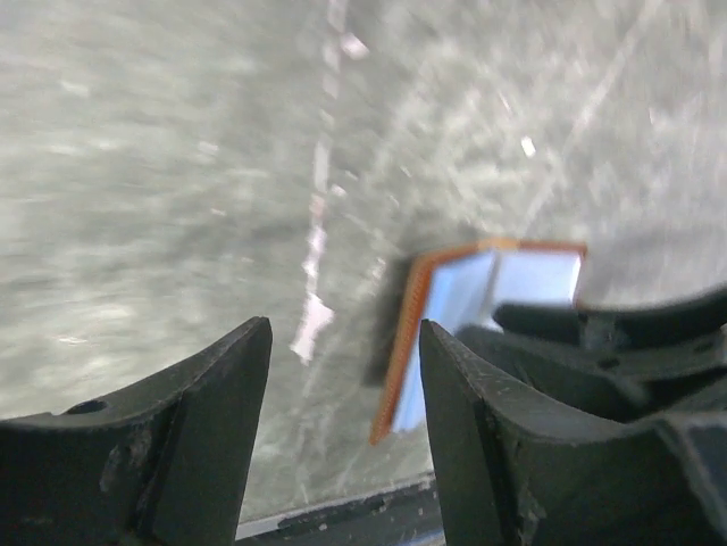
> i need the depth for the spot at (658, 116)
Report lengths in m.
0.27
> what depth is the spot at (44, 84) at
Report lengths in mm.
147
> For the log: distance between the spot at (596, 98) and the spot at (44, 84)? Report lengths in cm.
26
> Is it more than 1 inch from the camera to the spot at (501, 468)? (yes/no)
Yes
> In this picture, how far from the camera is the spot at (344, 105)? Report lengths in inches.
8
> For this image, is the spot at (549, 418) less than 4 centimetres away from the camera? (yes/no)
No
